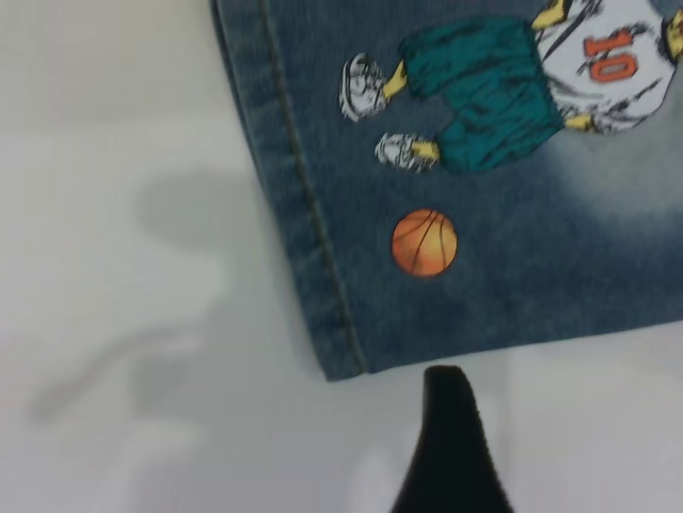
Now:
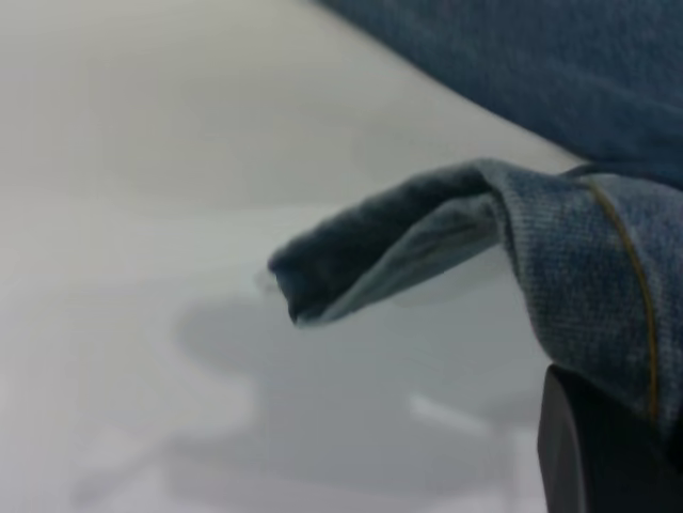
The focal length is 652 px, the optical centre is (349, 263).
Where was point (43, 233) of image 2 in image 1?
out of view
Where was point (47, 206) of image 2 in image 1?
out of view
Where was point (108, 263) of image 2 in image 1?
[21, 63]
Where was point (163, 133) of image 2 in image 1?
out of view
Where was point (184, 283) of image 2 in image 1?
[112, 86]
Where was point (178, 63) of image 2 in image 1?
out of view
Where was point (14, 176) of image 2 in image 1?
out of view
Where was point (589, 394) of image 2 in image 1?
on the gripper
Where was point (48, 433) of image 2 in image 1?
out of view
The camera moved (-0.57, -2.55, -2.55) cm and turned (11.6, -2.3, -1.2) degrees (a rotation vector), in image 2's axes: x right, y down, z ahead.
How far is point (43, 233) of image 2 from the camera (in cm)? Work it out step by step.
Same point in image 1: out of view, so can't triangulate
Depth by eye ≈ 28.6 cm
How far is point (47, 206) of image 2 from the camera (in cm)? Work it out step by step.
Same point in image 1: out of view, so can't triangulate
Depth by eye ≈ 28.9 cm
